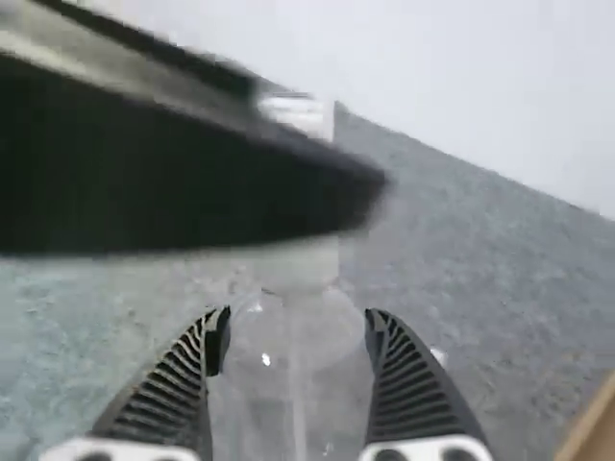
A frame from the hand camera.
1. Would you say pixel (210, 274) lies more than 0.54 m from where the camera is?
No
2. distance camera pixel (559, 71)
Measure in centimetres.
Approximately 36.7 cm
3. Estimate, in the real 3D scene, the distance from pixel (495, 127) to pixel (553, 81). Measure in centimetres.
Approximately 6.5 cm
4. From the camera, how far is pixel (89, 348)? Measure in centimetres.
Approximately 27.1 cm
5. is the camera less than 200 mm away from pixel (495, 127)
No
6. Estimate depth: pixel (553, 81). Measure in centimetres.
Approximately 37.4 cm
